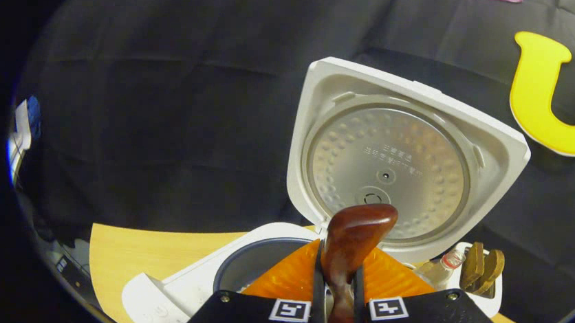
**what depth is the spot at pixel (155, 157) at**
835 mm

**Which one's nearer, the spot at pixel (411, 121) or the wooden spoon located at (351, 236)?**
The wooden spoon located at (351, 236)

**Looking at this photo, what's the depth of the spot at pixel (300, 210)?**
282 mm

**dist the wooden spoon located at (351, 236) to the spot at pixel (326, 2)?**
844 mm

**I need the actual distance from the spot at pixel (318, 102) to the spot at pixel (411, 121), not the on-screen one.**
93 mm

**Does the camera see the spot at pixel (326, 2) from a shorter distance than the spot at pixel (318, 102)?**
No

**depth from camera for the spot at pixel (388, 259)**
106 mm

